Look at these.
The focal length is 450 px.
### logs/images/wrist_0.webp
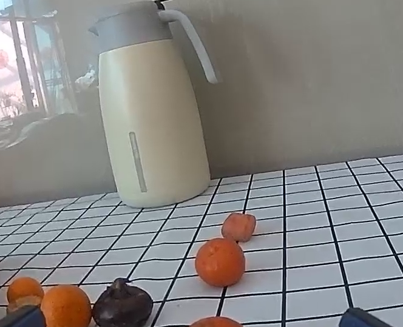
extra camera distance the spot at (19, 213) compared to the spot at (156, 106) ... 121 millimeters
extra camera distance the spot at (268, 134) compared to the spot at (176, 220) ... 153 millimeters
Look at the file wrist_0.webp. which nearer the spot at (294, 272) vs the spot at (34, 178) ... the spot at (294, 272)
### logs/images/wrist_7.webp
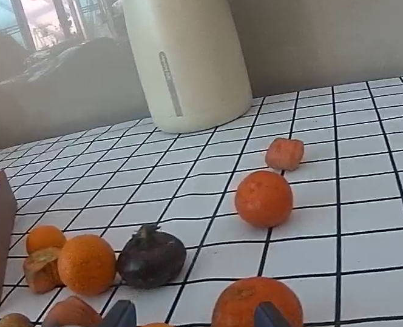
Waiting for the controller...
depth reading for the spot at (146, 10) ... 502 millimeters
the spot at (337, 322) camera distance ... 205 millimeters
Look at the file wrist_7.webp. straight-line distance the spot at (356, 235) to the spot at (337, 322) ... 77 millimeters
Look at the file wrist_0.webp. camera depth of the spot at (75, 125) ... 739 millimeters
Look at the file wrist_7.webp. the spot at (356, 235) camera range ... 268 millimeters
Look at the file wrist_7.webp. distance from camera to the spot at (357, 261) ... 245 millimeters
